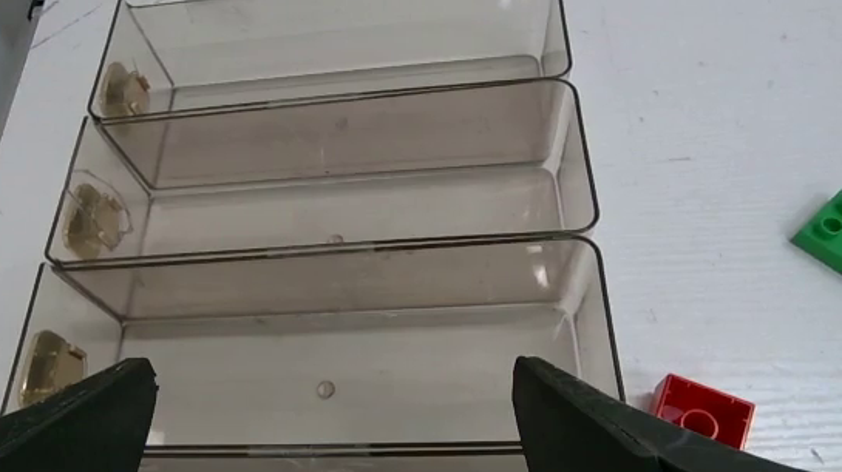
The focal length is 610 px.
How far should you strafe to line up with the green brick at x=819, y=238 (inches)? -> Right 8.3 in.
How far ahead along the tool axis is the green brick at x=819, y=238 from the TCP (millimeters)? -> About 105 mm.
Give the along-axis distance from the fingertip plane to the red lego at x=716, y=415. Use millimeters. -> About 28 mm.
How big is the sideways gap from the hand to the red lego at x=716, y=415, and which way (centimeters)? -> Right 14.3 cm.
